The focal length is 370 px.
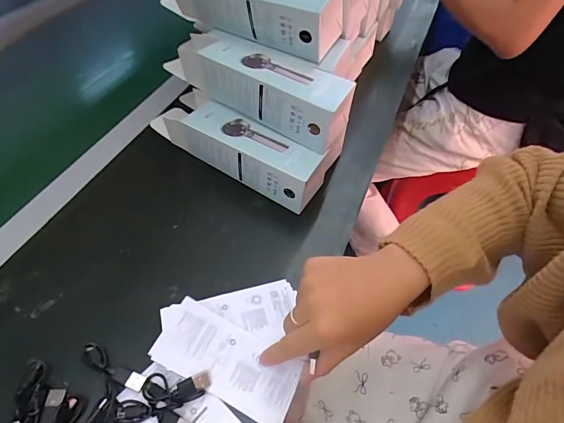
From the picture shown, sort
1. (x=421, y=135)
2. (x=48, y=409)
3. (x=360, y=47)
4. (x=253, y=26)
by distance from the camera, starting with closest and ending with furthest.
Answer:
(x=48, y=409) < (x=253, y=26) < (x=360, y=47) < (x=421, y=135)

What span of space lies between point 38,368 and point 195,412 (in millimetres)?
134

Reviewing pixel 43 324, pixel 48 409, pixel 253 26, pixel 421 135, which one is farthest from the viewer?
pixel 421 135

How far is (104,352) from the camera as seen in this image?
0.32 m

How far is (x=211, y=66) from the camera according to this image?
0.39 metres

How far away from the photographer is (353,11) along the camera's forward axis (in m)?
0.42

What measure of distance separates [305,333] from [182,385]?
108mm

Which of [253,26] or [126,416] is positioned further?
[253,26]

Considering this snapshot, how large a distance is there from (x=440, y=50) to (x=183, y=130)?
85.0cm

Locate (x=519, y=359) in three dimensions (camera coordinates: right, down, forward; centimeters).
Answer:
(25.6, 16.0, 40.1)

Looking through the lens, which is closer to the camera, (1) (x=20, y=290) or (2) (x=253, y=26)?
(1) (x=20, y=290)

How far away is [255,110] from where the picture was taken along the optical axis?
0.41 meters

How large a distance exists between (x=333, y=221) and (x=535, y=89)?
59.1cm

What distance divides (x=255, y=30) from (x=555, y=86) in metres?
0.65

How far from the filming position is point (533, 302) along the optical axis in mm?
317

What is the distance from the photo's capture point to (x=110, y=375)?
0.990 ft

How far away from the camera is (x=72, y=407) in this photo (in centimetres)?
29.1

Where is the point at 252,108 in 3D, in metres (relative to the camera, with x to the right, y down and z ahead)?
(-0.033, -0.114, 0.409)

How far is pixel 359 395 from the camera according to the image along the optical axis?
437 millimetres

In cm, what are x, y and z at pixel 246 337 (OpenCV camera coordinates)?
(-3.1, 11.0, 32.4)

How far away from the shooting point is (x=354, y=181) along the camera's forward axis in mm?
469

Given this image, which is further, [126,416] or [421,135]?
[421,135]

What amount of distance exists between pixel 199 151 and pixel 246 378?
0.26 metres
